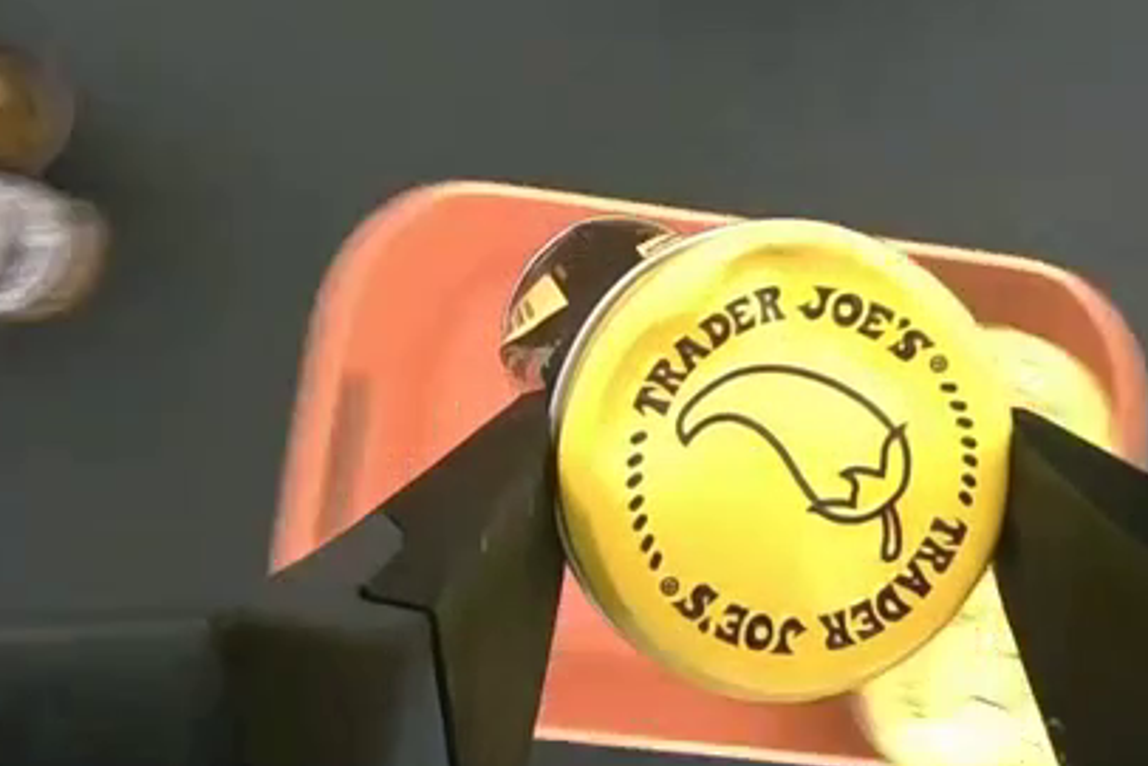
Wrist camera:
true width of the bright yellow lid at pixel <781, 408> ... 5 centimeters.
